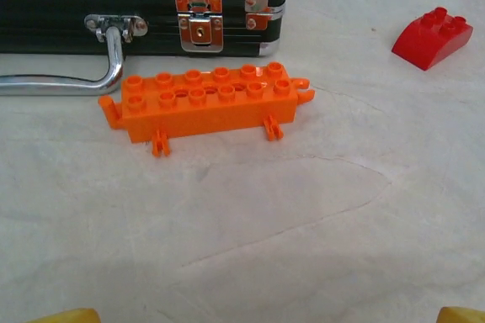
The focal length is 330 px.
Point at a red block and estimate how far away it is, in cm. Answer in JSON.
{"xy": [431, 35], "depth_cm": 23.8}
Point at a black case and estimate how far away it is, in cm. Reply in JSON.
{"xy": [144, 25], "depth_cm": 19.9}
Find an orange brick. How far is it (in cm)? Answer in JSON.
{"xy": [206, 101], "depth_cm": 18.0}
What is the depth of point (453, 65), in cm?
25.2
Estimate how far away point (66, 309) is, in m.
0.133
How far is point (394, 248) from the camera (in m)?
0.159
